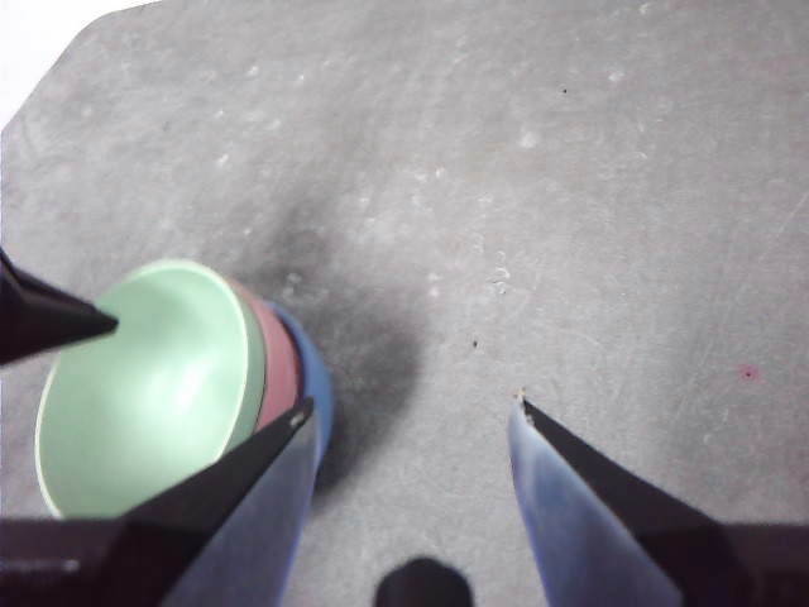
**Question:** How far away does the green bowl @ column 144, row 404 sit from the point where this was shot? No need to be exact.
**Answer:** It's 351 mm away.

**Question:** How far left/right must the TCP travel to sit in line with the green bowl? No need to be exact.
**Answer:** It's 165 mm left.

